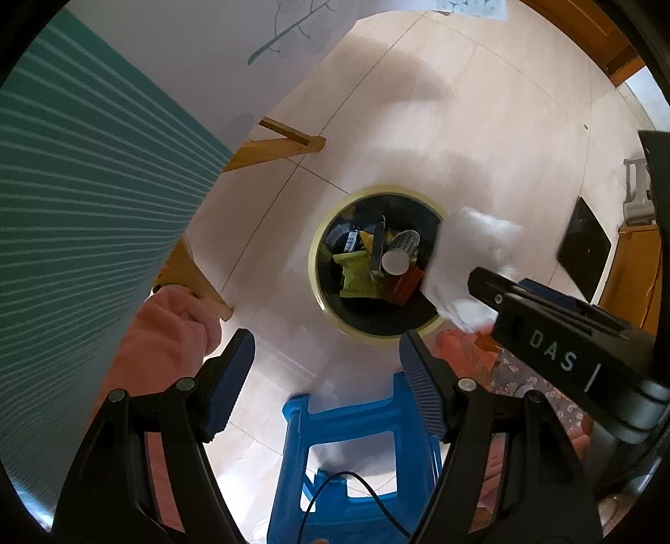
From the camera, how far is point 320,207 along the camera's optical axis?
684 millimetres

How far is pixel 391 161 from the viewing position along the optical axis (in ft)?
2.169

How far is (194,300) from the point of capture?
0.437 meters

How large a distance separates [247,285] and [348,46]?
88.4cm

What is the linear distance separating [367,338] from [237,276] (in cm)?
46.7

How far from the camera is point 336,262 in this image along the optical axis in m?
0.546

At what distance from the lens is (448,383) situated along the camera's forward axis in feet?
0.254

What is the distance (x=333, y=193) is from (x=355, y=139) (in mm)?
176

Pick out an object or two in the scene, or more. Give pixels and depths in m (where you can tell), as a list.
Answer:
- yellow-green wrapper (356, 278): 0.535 m
- round trash bin (379, 262): 0.516 m
- white tissue (469, 260)
- pale floor (461, 126): 0.635 m
- red packet (404, 285): 0.542 m

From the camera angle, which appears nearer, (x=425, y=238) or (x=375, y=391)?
(x=425, y=238)

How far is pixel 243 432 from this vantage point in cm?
73.4

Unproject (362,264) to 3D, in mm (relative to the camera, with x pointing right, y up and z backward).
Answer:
(68, -1, -549)

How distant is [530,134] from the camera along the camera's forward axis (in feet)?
1.978

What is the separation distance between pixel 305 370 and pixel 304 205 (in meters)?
0.465

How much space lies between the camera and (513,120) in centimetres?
61.0

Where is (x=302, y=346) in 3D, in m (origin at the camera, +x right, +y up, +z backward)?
(-0.078, -0.232, -0.696)

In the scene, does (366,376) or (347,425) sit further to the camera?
(366,376)

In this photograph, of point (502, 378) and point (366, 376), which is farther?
point (366, 376)
